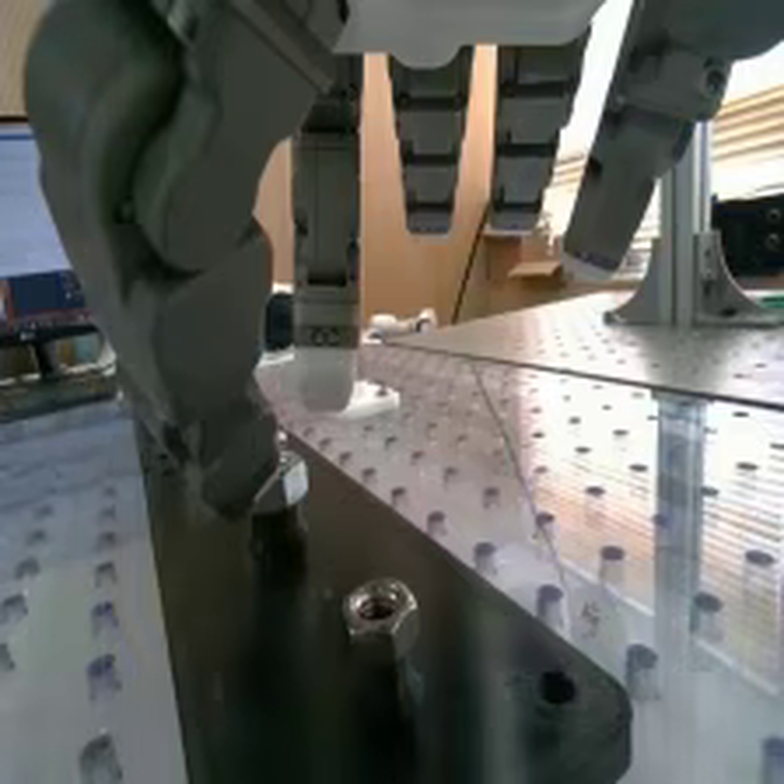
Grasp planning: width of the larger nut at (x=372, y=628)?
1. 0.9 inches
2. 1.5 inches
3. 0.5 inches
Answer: 3
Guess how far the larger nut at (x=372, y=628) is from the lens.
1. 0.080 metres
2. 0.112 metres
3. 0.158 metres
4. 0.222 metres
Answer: 1
